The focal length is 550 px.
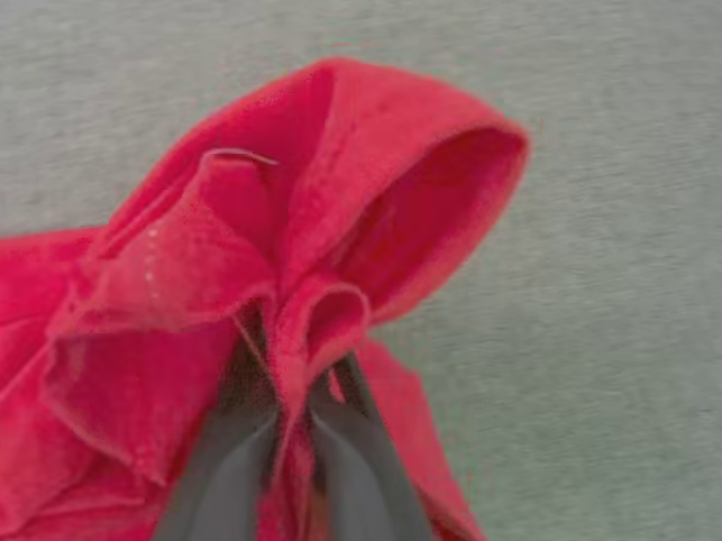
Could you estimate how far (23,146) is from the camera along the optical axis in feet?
0.55

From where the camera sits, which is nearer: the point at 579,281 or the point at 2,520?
the point at 2,520

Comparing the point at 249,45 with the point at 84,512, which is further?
the point at 249,45

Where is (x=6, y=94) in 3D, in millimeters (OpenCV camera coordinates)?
(-118, -59, 171)

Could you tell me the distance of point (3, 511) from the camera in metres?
0.13

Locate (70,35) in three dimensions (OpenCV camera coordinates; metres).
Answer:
(-0.101, -0.082, 0.181)

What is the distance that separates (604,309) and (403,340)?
62mm

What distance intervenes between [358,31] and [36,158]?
11.6 centimetres

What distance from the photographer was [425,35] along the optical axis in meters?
0.20

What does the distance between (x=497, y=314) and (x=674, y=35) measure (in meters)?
0.12

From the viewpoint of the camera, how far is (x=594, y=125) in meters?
0.20

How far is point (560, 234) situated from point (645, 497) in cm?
8.0

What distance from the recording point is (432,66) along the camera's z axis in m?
0.19

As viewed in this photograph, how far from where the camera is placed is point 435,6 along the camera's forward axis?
201mm

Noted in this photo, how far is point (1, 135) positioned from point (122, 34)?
0.176 ft

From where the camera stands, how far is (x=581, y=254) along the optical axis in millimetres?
181

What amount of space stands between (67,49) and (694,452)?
235 millimetres

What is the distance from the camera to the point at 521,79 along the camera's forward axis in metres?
0.20

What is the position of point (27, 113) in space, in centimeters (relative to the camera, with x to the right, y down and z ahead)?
(-10.9, -5.2, 17.0)

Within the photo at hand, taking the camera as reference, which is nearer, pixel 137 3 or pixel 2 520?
pixel 2 520

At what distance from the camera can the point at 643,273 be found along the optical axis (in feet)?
0.60
